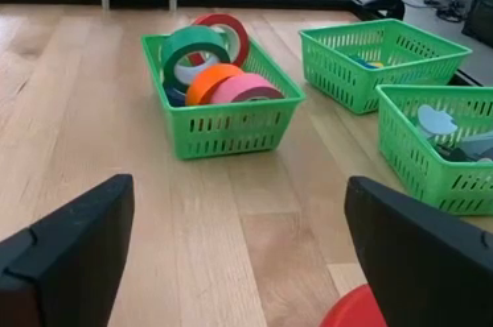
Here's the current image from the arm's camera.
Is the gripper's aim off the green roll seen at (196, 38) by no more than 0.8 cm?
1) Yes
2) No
2)
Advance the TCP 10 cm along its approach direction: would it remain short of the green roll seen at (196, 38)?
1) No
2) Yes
2)
